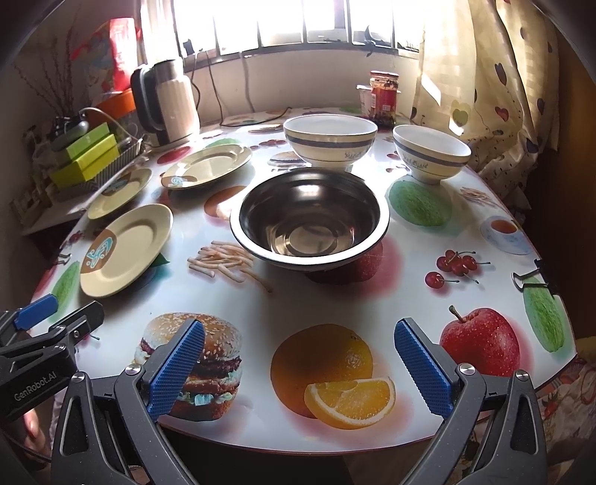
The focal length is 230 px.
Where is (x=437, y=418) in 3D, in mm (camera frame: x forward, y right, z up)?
(95, 88, -102)

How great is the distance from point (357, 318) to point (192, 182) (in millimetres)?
279

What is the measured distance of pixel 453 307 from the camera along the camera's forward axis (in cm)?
14.6

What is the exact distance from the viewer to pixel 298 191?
224 mm

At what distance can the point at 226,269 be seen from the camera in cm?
19.3

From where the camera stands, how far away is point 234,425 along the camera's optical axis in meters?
0.107

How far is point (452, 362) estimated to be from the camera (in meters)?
0.067

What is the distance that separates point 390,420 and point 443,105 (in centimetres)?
69.1

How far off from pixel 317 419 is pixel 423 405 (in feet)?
0.218

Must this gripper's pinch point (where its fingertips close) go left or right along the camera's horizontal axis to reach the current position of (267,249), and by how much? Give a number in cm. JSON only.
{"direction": "left", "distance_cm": 2.6}

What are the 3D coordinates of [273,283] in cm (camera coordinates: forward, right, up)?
(17.9, -1.9, -2.3)

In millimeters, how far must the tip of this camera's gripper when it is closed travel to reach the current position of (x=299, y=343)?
27

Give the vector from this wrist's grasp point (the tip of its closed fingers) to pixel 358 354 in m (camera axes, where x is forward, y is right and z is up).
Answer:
(0.005, 0.038, -0.028)

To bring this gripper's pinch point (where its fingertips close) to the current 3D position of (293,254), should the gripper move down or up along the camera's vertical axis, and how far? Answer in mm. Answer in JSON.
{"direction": "up", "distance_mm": 35}

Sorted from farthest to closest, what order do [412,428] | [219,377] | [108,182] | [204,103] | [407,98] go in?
1. [204,103]
2. [407,98]
3. [108,182]
4. [219,377]
5. [412,428]

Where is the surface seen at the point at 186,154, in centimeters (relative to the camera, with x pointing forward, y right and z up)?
(40.8, -23.4, 20.8)

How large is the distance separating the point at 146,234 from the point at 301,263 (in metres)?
0.207

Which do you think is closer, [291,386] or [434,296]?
[291,386]

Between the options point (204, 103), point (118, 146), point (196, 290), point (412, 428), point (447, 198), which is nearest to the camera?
point (412, 428)

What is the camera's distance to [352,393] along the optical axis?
117mm

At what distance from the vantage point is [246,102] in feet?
2.037

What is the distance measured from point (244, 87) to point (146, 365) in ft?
2.572

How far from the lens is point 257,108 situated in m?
0.638

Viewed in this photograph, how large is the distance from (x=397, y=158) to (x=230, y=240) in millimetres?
285

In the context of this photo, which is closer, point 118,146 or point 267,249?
point 267,249

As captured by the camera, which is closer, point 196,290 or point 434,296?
point 434,296

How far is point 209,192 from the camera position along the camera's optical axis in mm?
284
